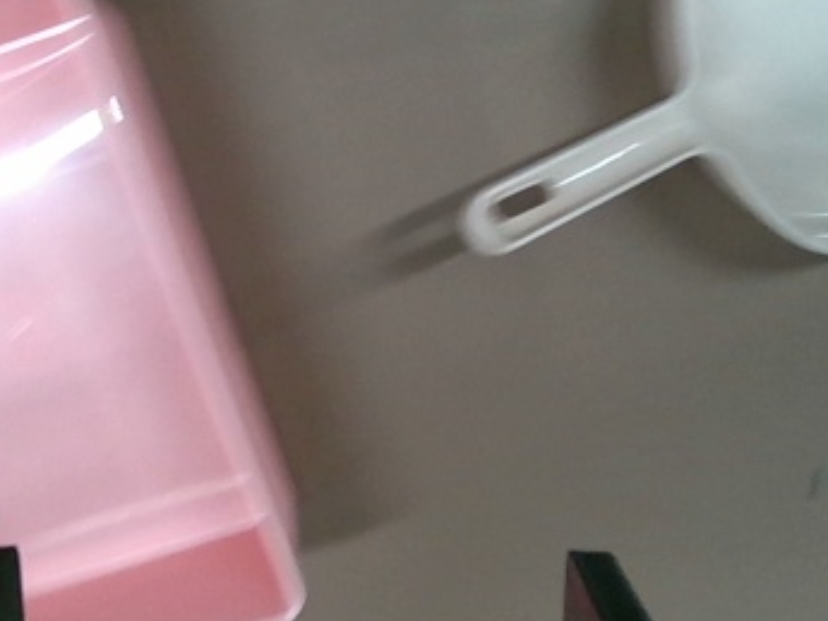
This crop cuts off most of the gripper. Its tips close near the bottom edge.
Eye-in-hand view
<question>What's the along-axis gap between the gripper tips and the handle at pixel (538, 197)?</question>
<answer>0.351 metres</answer>
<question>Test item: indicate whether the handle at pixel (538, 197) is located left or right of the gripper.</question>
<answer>right</answer>
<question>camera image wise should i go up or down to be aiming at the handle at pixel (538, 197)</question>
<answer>up</answer>
